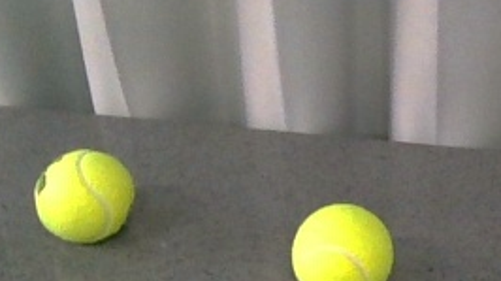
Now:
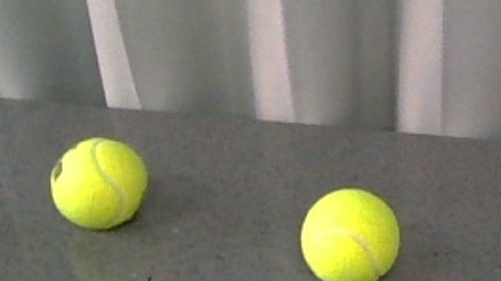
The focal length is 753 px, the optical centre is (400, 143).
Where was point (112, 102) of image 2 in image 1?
[100, 110]
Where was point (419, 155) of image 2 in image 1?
[413, 165]
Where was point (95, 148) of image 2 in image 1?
[80, 160]
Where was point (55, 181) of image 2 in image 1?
[39, 194]
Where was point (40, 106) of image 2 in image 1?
[26, 113]
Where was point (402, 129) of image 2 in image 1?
[396, 138]
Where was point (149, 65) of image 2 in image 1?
[138, 72]
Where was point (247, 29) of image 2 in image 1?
[238, 36]
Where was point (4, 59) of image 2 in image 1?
out of view
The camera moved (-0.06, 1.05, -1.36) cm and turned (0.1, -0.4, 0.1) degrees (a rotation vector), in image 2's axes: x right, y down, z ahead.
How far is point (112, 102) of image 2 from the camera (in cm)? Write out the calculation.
Same point in image 1: (100, 110)
Lens distortion: small
With the camera's turn undone = (100, 110) rotated by (-0.1, 0.4, -0.1) degrees = (106, 112)
Shift in y = 112 - 102 = 10 px
Pixels from centre = 112 - 143 = -31 px
Depth = (focal length · move down - pixels from centre · move ahead) / shift = (753 · 1.05 - (-31) · (-1.36)) / 10 = (790.65 - 42.16) / 10 = 748.49 / 10 = 74.8 cm
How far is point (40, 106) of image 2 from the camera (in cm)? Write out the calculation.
Same point in image 1: (26, 113)
Lens distortion: small
With the camera's turn undone = (26, 113) rotated by (-0.1, 0.4, -0.1) degrees = (33, 115)
Shift in y = 115 - 106 = 9 px, too small to triangulate
Estimated depth ≈ 75.4 cm
